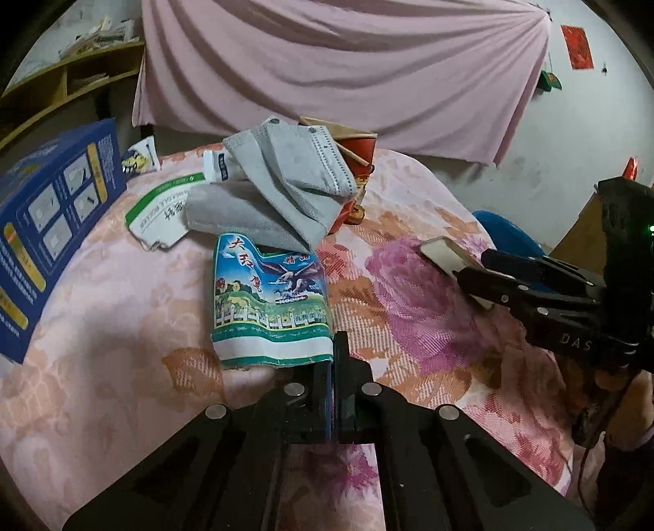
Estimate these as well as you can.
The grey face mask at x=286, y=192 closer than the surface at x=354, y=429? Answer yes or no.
No.
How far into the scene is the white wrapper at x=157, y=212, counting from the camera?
13.5 cm.
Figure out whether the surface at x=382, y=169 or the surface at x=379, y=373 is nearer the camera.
The surface at x=379, y=373.
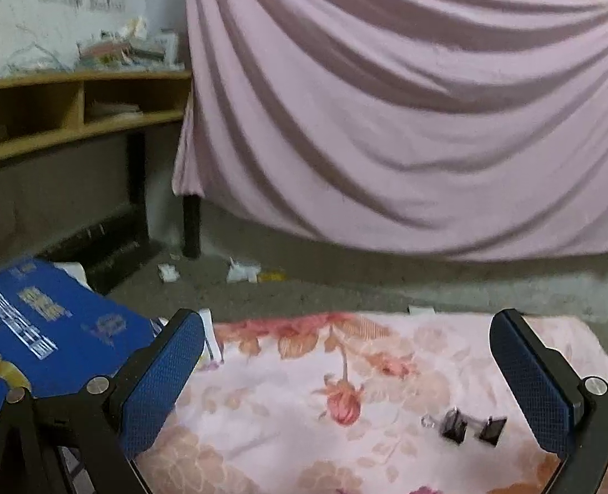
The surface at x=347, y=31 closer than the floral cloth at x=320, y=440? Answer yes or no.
No.
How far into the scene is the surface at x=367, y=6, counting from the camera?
77.8 cm.
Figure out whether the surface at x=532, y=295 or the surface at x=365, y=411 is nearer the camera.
The surface at x=365, y=411.
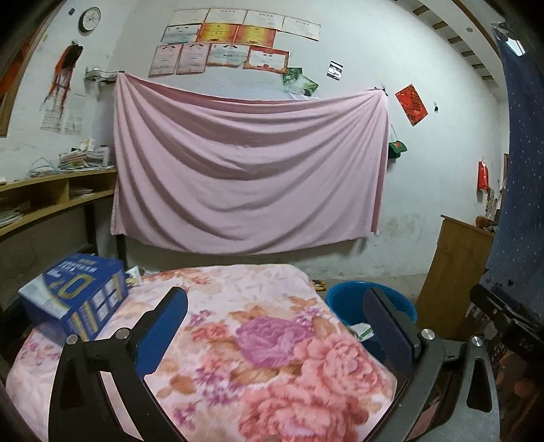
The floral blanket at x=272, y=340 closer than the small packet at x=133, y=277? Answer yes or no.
Yes.
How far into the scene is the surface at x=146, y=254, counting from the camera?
121.5 cm.
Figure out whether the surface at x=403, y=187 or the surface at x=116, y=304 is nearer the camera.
The surface at x=116, y=304.
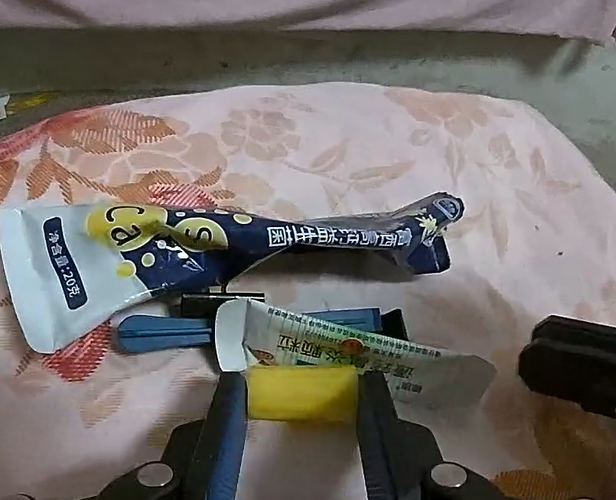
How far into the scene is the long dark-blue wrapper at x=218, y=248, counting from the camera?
12.1 cm.
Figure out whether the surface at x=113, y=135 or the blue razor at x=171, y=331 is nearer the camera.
The blue razor at x=171, y=331.
